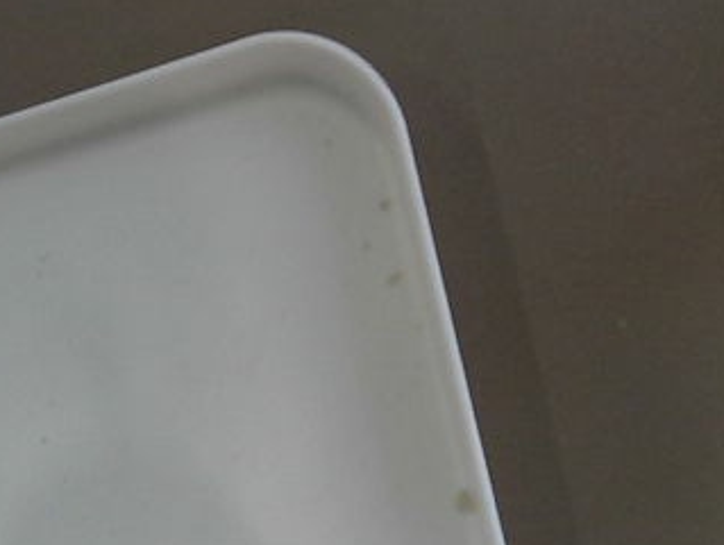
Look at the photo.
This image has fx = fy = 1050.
In the real scene, the spot at pixel (425, 235) and the spot at pixel (516, 19) are separated by 6 centimeters, point to point.
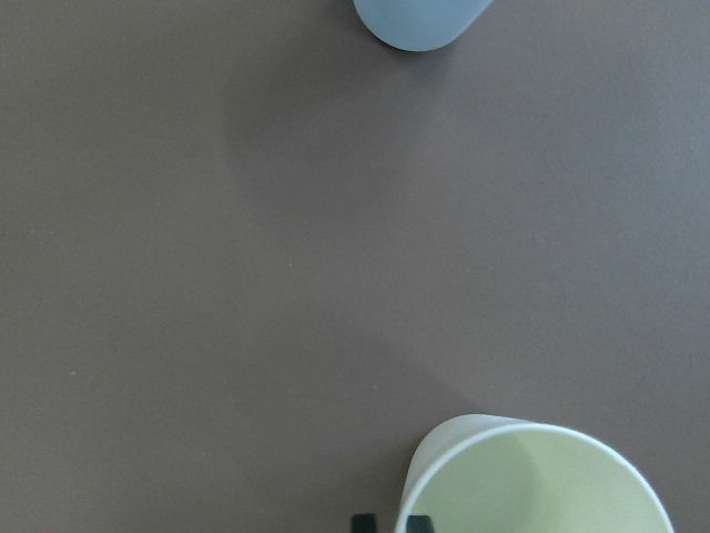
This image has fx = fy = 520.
In the real scene, the spot at pixel (263, 415) and the spot at pixel (624, 23) are separated by 25 centimeters, point to point.
